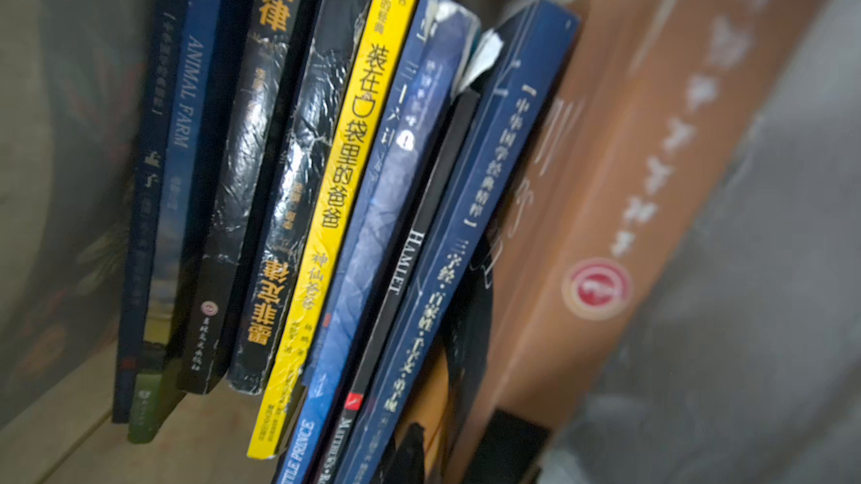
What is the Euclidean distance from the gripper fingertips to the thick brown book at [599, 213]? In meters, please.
0.076 m
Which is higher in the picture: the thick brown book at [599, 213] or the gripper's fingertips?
the thick brown book at [599, 213]
